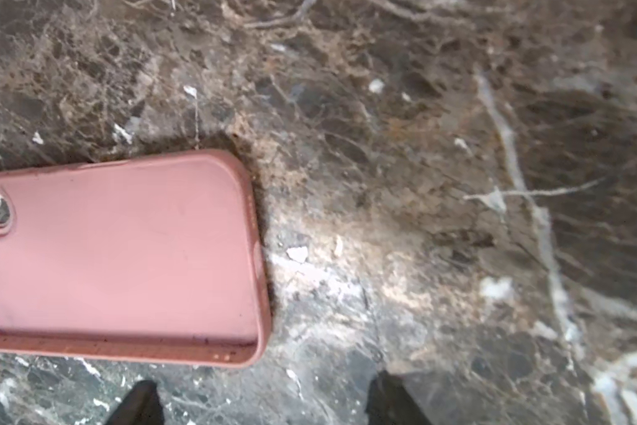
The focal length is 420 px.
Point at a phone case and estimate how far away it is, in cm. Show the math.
Location: (115, 268)
Edge pixels: (81, 164), (102, 357)
Size in pixels = sqrt((102 - 81)^2 + (357 - 164)^2) = 194 px
True size: about 7.8 cm
Depth = focal length * true size / size in pixels = 420 * 7.8 / 194 = 16.9 cm
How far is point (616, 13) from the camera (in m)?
0.104
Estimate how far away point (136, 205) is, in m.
0.156
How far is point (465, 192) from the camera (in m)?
0.123
